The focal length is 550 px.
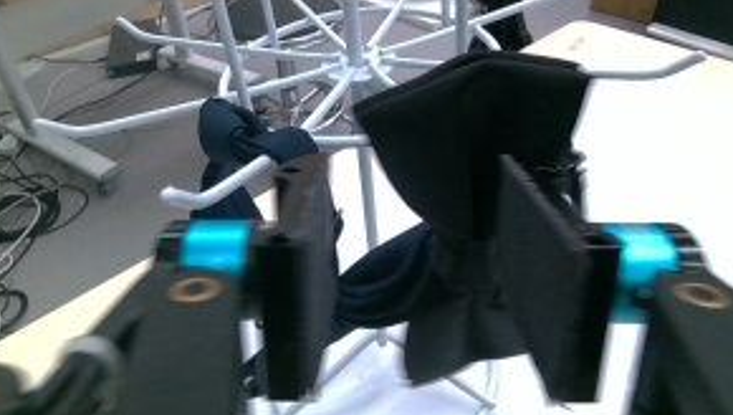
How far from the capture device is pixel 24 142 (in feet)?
5.374

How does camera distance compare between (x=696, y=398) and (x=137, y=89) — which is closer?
(x=696, y=398)

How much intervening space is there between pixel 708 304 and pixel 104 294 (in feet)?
1.375

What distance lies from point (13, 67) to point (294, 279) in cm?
172.5

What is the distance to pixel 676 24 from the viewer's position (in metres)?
2.022

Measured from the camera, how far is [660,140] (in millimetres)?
488

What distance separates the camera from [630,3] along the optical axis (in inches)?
83.97

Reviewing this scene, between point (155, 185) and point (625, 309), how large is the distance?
1.560 m

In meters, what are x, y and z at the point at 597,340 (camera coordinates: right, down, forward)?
(0.033, 0.019, 0.079)

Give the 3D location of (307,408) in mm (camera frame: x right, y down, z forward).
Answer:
(-34, 113, 318)

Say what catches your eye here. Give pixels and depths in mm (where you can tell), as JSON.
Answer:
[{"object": "dark cloth", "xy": [471, 140], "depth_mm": 126}, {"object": "dark blue strap", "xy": [243, 140]}]

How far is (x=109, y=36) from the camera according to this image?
2.235 metres

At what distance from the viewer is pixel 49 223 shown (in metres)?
1.400

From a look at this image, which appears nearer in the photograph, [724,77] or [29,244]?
[724,77]

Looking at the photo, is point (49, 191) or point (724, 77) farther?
point (49, 191)

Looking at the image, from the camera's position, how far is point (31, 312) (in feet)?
3.899

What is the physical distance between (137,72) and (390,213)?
1.865m

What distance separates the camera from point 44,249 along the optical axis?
1.333 metres
